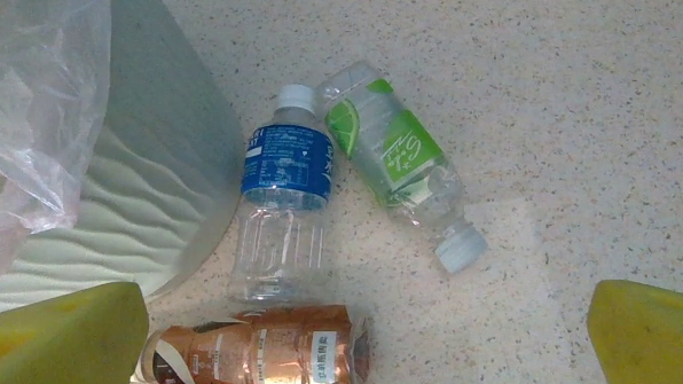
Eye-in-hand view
(1) Is the crushed brown bottle at <260, 362> on the left or right of the gripper as seen in the photo?
Solution: left
(2) Is the blue-label bottle at <283, 202> on the left or right of the gripper as seen in the photo?
Solution: left
(3) Is the green-label bottle at <398, 158> on the left or right of the gripper as seen in the photo?
Solution: right
